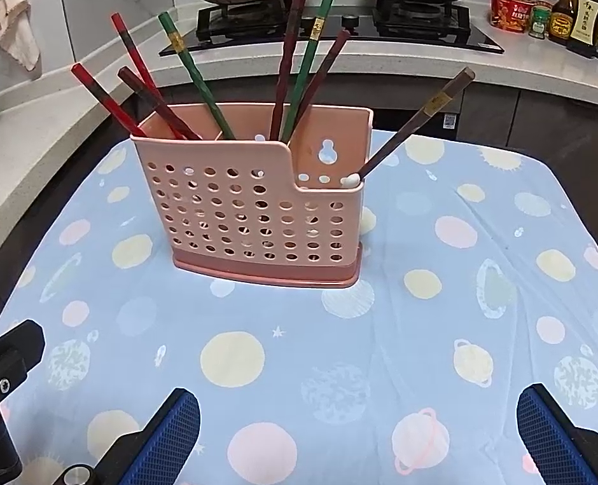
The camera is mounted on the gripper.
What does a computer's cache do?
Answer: A cache keeps frequently used data close at hand so it can be accessed faster.
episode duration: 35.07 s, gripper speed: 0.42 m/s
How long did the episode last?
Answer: The episode lasted 35.07 s.
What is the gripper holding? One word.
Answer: Nothing
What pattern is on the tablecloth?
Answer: The tablecloth has a print of planets and dots in pale colours on blue.
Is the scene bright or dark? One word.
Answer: Bright
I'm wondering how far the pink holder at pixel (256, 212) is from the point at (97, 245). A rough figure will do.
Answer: Approximately 23 centimetres.
